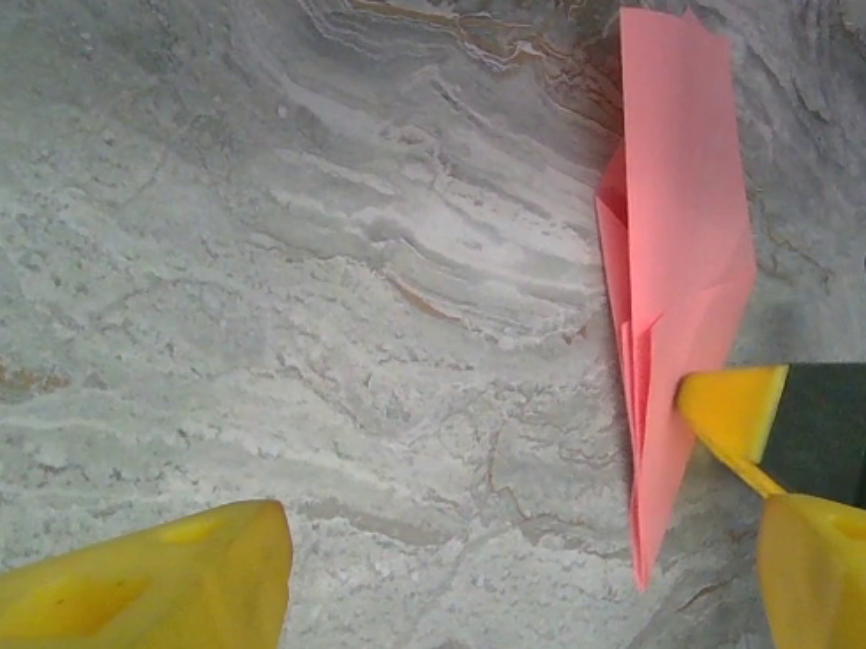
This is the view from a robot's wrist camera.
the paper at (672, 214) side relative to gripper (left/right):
right
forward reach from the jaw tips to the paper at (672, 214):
16.2 centimetres
